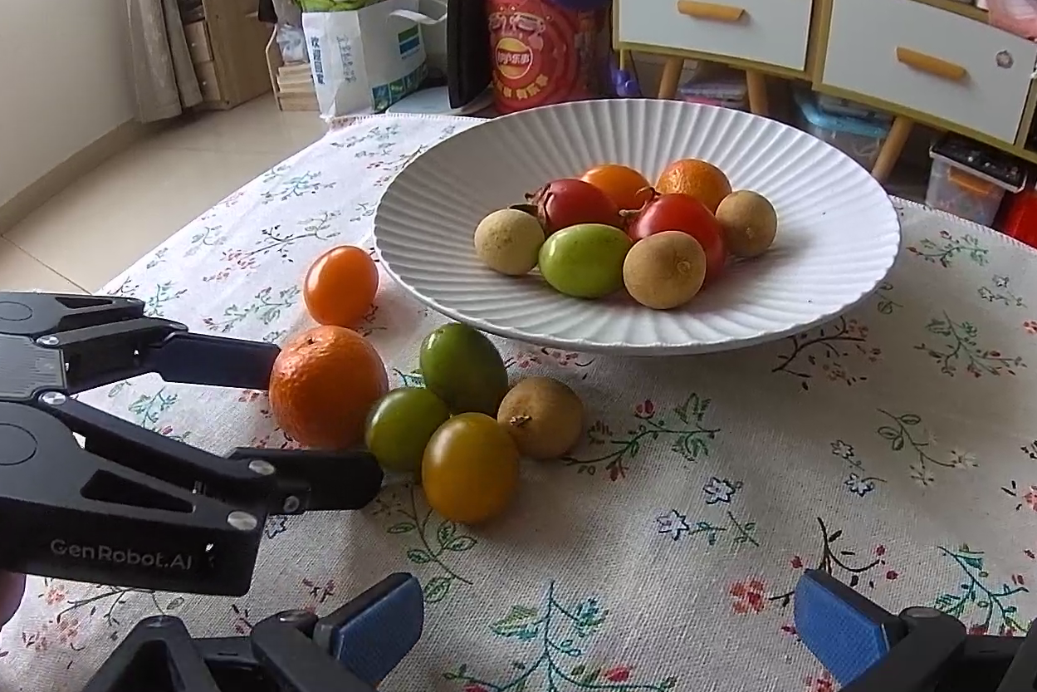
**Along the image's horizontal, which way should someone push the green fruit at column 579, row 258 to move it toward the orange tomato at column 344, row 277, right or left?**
Left

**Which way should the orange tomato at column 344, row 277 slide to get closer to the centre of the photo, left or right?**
Right

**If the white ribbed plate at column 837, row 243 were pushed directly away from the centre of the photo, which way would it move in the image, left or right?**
Right

